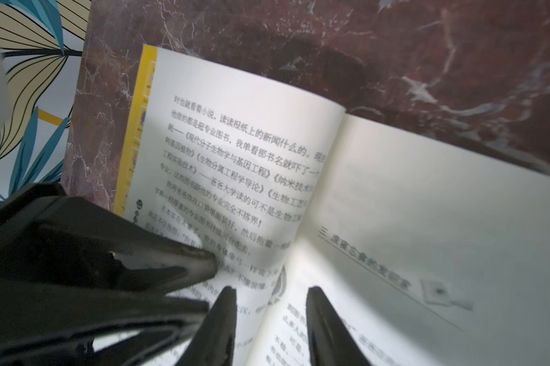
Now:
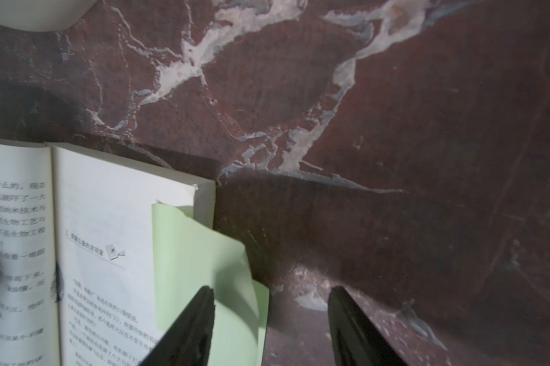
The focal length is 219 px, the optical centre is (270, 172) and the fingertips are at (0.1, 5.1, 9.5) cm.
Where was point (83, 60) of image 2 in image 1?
[427, 9]
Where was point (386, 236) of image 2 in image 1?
out of view
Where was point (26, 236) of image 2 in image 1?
[288, 221]
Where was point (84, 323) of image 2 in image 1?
[309, 354]
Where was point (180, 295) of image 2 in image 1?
out of view
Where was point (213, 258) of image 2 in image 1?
out of view
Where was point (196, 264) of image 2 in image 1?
out of view
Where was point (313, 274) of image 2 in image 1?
out of view
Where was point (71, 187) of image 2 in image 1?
[359, 172]
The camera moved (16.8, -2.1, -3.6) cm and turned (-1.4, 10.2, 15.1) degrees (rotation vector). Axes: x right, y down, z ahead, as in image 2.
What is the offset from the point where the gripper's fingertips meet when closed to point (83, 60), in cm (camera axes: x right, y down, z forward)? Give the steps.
In image 1: (427, 9)
Lens distortion: small
Without the rotation = (427, 9) rotated by (1.4, -10.2, -15.1) degrees = (334, -13)
Shift in x = 334 − 83 = 251 px
Pixels from centre = 334 − 270 = 64 px
Depth = (focal length × move right − pixels from centre × move ahead) ÷ shift = (219 × 16.8 − 64 × (-3.6)) ÷ 251 = (3679.2 − (-230.4)) ÷ 251 = 3909.6 ÷ 251 = 15.6 cm
Right of the camera ≈ -13.4 cm
Down from the camera ≈ -7.5 cm
From the fingertips = (right, down, depth) − fingertips = (-13.4, -7.5, 15.6) − (0.1, 5.1, 9.5) = (-13.5, -12.6, 6.1) cm
Between the fingers? no
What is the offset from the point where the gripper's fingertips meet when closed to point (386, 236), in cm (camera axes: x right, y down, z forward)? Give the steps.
In image 1: out of view, so can't triangulate
Estimated depth ≈ 9.7 cm
Right of the camera ≈ 5.2 cm
Down from the camera ≈ 2.6 cm
From the fingertips = (right, down, depth) − fingertips = (5.2, 2.6, 9.7) − (0.1, 5.1, 9.5) = (5.1, -2.5, 0.2) cm
Between the fingers? no
